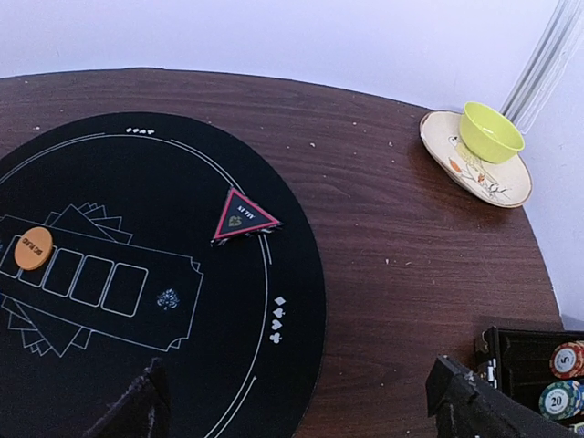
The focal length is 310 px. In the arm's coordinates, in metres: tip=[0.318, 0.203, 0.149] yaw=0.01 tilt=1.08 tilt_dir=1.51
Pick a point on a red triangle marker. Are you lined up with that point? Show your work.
Red triangle marker: at (244, 216)
Where the gripper would land, going straight down: (279, 404)
Offset right in the image ≈ -0.036 m
Offset up in the image ≈ 0.165 m
Image right, in the arm's axes = (cos(yaw), sin(yaw)) = (cos(0.01), sin(0.01)) = (1.000, 0.010)
Image up, in the arm's axes = (-sin(yaw), cos(yaw)) = (-0.010, 1.000)
Move = offset right * image right + offset up * image up = -0.036 * (1.000, 0.010) + 0.165 * (-0.010, 1.000) = (-0.038, 0.165) m
Target = tip + move = (0.318, 0.203) + (-0.038, 0.165) = (0.280, 0.368) m
Distance to move = sqrt((-0.038)^2 + 0.165^2) = 0.169 m
Lined up (within 0.02 m)? 0.169 >= 0.02, so no
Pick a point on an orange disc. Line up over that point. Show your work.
Orange disc: at (33, 248)
Where the gripper would land, going straight down: (279, 404)
Offset right in the image ≈ -0.254 m
Offset up in the image ≈ 0.106 m
Image right, in the arm's axes = (cos(yaw), sin(yaw)) = (cos(0.01), sin(0.01)) = (1.000, 0.010)
Image up, in the arm's axes = (-sin(yaw), cos(yaw)) = (-0.010, 1.000)
Move = offset right * image right + offset up * image up = -0.254 * (1.000, 0.010) + 0.106 * (-0.010, 1.000) = (-0.255, 0.103) m
Target = tip + move = (0.318, 0.203) + (-0.255, 0.103) = (0.063, 0.306) m
Distance to move = sqrt((-0.255)^2 + 0.103^2) = 0.275 m
Lined up already (within 0.02 m)? 0.275 >= 0.02, so no
